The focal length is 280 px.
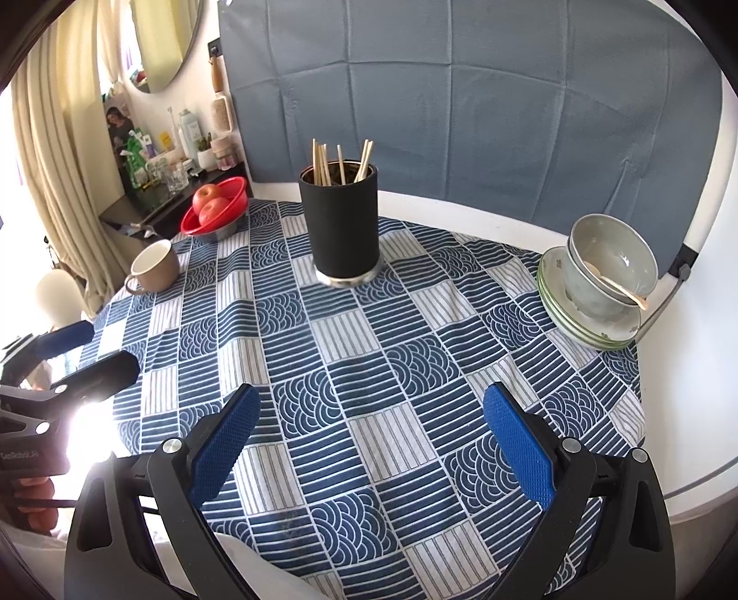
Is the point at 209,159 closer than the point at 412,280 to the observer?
No

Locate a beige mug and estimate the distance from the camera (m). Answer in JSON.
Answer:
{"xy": [155, 267], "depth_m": 0.406}

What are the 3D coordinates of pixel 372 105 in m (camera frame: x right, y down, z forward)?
(0.009, -0.415, 0.478)

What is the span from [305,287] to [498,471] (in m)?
0.369

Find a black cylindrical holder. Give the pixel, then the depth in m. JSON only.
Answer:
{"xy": [342, 226], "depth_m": 0.362}

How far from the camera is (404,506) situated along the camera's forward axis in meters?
0.230

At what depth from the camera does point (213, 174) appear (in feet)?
2.250

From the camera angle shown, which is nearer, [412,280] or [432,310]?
[432,310]

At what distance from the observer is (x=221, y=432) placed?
0.081 m

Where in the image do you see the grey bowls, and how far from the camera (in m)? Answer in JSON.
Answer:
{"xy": [609, 268], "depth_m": 0.314}

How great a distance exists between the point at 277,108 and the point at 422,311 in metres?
0.604

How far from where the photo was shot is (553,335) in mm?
349

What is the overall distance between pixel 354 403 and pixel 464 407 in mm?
126

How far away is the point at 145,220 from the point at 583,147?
99.4cm

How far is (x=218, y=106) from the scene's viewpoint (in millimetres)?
571

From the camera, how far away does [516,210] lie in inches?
20.45

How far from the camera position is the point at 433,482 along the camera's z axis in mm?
245

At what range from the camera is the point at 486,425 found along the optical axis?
27.8 centimetres

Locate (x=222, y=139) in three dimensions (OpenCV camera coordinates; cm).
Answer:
(-42.1, -48.7, 64.0)

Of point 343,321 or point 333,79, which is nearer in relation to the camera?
point 343,321
